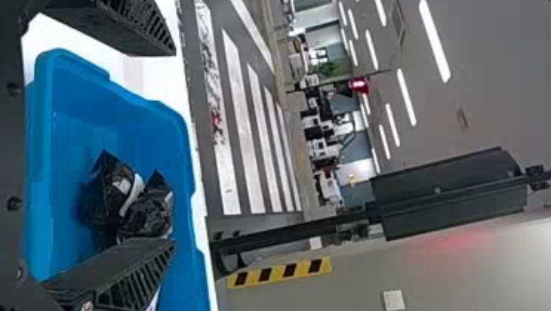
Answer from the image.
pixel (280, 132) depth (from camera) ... 20.2 ft
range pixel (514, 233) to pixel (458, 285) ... 1.7 ft
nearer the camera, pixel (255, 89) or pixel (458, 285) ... pixel (458, 285)
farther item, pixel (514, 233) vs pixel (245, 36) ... pixel (245, 36)
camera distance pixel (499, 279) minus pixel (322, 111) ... -19.1 ft
